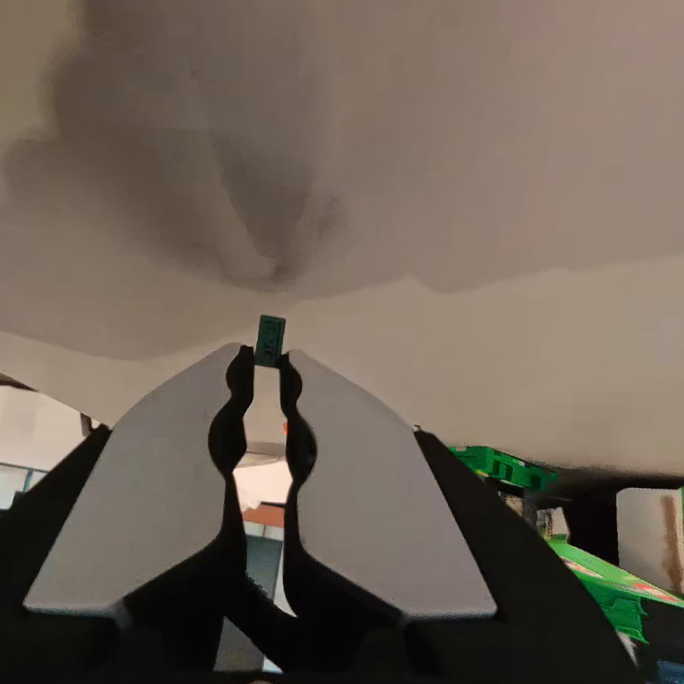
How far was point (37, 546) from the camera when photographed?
6.1 centimetres

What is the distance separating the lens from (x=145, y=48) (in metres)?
0.07

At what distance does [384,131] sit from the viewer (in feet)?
0.28

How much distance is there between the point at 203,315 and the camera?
17.0cm

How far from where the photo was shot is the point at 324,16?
0.225 feet

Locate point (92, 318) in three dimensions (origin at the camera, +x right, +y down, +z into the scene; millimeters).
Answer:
(-108, -10, 187)

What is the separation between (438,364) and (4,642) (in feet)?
0.54

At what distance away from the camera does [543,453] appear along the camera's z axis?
13.01 inches

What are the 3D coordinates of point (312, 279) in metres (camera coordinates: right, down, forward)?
(-0.010, -0.017, 0.137)

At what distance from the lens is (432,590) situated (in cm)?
6.5

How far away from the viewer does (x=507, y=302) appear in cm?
13.9

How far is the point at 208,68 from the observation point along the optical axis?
0.250 feet

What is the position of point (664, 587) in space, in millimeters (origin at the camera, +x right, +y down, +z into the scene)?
(199, 159, 322)

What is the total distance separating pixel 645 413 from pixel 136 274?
209 mm
